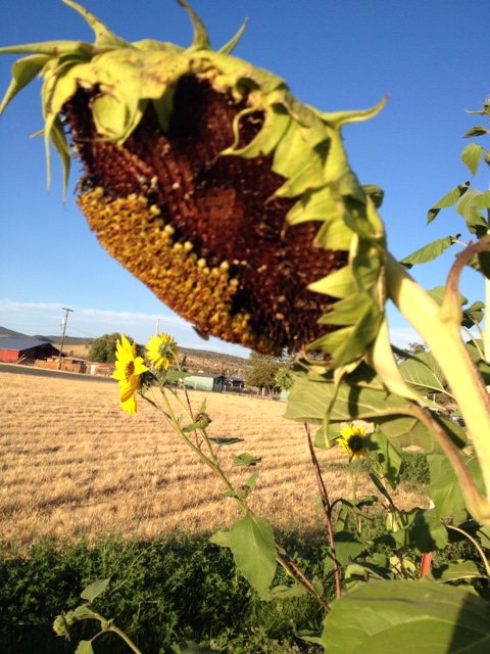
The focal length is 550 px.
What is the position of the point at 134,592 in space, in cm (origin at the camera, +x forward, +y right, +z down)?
(632, -127, 304)

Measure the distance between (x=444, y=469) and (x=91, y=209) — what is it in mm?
1646

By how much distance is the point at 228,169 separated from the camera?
33.7 inches

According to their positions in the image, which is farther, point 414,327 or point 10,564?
point 10,564

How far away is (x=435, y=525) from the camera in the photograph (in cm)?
247

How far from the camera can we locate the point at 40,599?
599 cm

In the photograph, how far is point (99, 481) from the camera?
45.1 feet

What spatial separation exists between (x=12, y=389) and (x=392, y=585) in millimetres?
37883

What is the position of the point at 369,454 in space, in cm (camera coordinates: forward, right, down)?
(427, 96, 99)

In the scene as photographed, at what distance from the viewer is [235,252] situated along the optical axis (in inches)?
35.4

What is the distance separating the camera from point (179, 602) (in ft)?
21.9

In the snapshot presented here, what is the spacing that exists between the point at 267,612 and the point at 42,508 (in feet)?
19.1

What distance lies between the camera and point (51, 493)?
1188cm

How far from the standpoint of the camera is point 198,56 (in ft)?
2.63

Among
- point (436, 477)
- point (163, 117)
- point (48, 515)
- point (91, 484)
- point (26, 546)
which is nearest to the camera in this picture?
point (163, 117)

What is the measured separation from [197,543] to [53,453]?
1005 cm

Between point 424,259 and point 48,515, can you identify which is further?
point 48,515

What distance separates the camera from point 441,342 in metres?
0.83

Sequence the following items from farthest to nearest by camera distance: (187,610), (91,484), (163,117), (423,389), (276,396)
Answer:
(276,396) → (91,484) → (187,610) → (423,389) → (163,117)

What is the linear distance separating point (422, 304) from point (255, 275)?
0.27 metres

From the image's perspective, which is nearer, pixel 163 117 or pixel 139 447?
pixel 163 117

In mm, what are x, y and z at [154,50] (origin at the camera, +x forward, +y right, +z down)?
(833, -137, -418)

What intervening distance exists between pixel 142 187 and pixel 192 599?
706 centimetres
